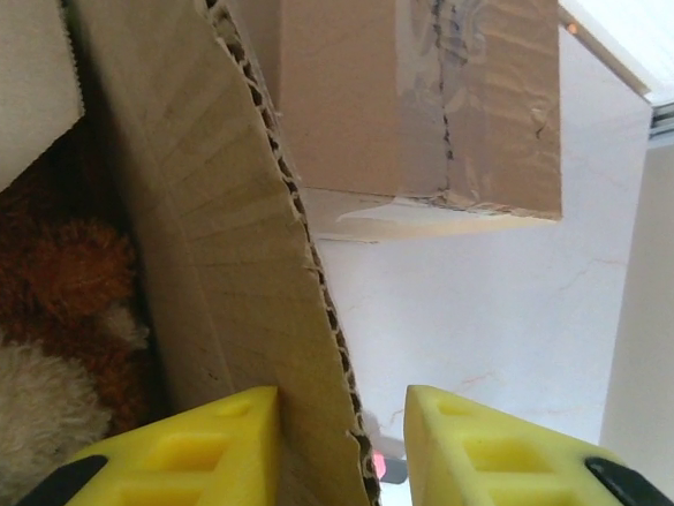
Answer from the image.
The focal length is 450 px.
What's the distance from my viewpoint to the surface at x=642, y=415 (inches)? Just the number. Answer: 20.1
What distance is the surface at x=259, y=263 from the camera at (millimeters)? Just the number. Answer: 86
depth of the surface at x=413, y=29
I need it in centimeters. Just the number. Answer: 16.1
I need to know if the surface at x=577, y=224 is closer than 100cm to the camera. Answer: Yes
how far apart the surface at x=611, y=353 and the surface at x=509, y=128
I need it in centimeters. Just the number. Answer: 41.6
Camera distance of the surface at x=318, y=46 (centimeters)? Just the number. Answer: 14.3
